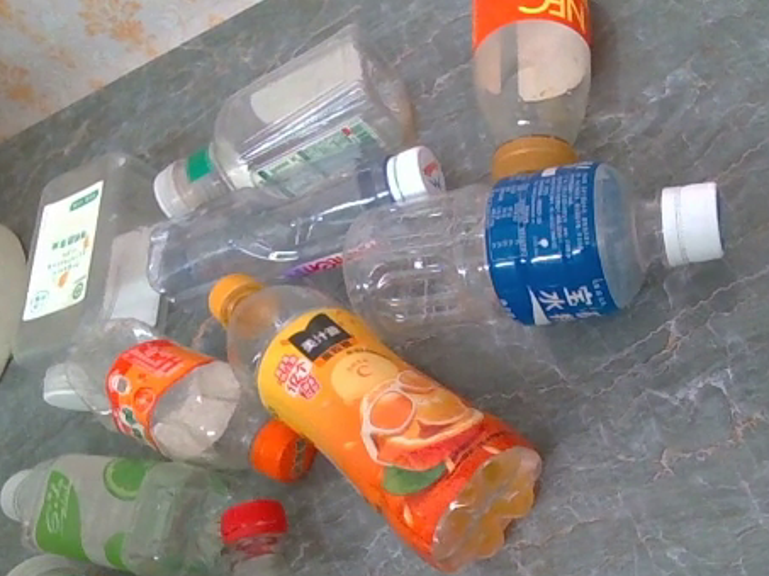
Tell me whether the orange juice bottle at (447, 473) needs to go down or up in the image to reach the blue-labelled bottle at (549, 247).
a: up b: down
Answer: a: up
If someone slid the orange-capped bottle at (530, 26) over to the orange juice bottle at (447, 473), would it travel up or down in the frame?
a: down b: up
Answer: a: down
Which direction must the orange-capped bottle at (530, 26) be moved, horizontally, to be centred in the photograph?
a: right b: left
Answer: b: left
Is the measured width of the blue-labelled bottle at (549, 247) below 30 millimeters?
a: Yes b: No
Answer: b: No
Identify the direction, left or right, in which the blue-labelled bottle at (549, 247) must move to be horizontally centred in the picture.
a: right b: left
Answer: b: left
